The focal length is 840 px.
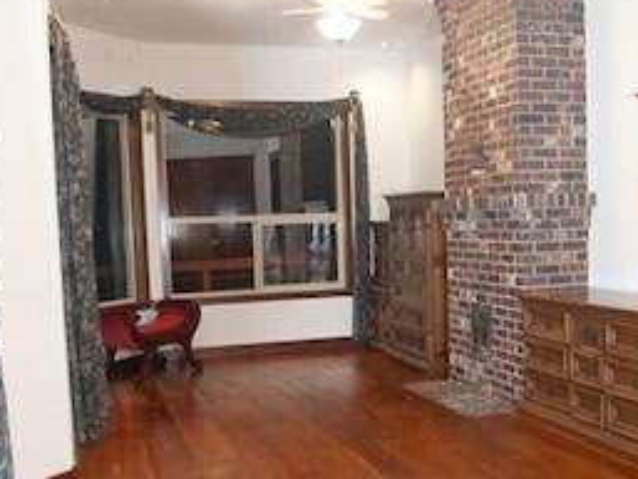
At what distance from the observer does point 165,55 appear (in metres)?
7.81

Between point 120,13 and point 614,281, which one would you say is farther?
point 120,13

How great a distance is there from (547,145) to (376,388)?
2127 millimetres

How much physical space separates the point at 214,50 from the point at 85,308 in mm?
3460

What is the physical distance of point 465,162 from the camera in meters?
5.91

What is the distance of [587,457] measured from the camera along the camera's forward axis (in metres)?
4.14

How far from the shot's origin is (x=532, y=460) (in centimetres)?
414

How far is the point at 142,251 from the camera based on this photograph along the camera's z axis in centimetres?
762

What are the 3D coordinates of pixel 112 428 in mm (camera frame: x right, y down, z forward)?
(-1263, 1177, 5232)

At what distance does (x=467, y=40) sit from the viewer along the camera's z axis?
582 centimetres

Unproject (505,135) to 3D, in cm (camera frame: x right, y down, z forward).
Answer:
(120, -66, 536)

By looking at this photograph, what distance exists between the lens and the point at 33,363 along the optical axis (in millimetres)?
3846

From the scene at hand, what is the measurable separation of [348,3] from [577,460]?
307cm

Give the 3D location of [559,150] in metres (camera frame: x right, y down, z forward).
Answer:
(1.54, -0.56, 5.29)

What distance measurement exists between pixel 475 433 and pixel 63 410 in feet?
7.34

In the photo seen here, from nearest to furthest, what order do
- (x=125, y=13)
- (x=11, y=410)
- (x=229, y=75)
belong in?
(x=11, y=410)
(x=125, y=13)
(x=229, y=75)

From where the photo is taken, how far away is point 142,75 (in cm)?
772

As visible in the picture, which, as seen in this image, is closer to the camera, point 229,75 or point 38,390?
point 38,390

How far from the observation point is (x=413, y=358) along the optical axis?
22.6ft

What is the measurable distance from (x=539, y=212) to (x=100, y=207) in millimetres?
3976

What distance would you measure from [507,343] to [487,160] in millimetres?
1234

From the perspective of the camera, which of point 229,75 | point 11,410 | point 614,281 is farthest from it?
point 229,75
